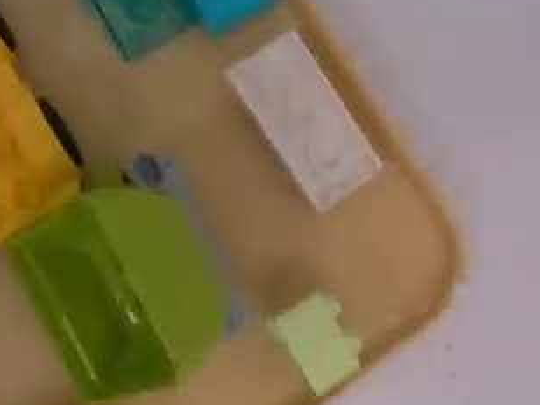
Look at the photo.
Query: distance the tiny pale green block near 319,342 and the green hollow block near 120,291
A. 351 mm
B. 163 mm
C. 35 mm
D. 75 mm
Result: D. 75 mm
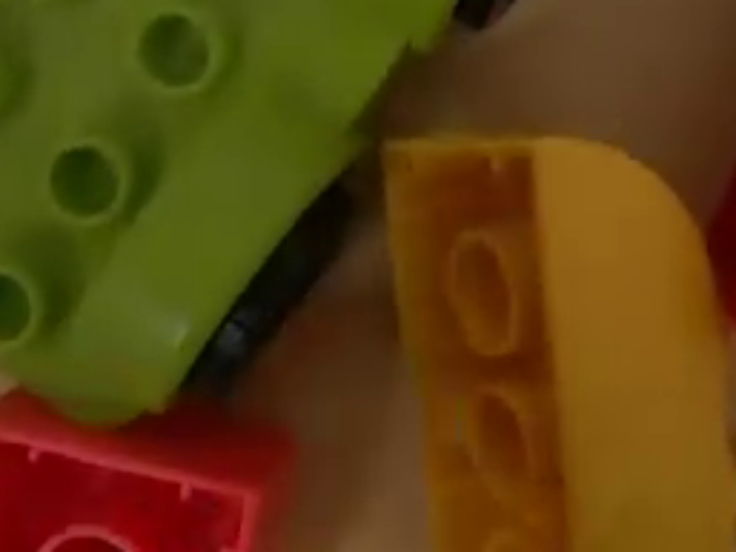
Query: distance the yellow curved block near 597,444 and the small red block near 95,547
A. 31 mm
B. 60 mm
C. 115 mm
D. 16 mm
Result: B. 60 mm
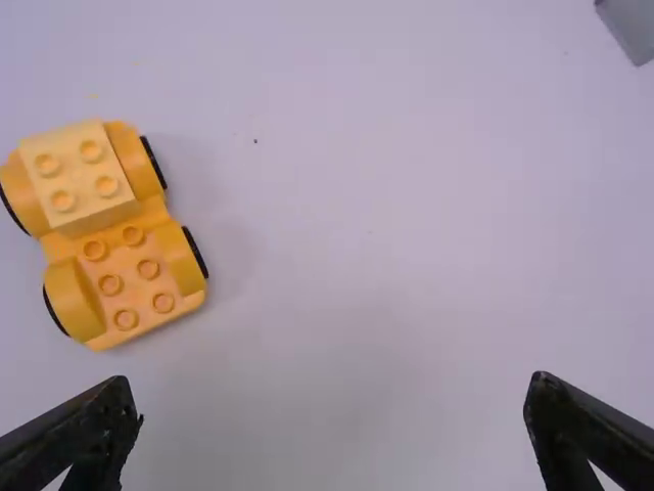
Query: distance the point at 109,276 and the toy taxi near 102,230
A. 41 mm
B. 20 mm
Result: B. 20 mm
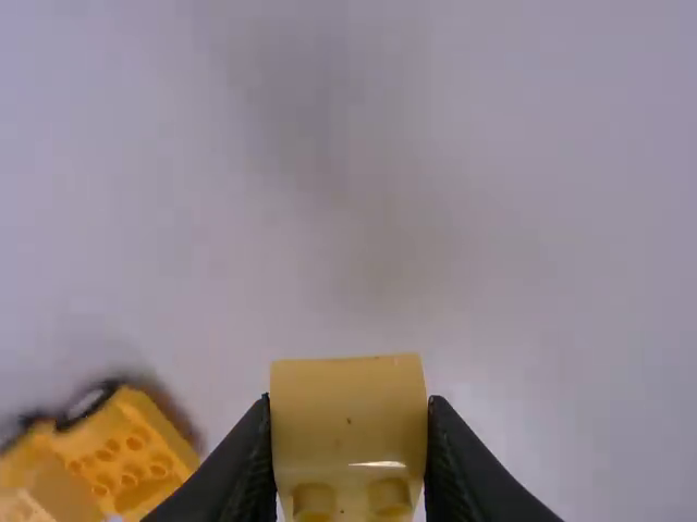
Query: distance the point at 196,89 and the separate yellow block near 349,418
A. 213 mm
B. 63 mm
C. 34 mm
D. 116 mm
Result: D. 116 mm
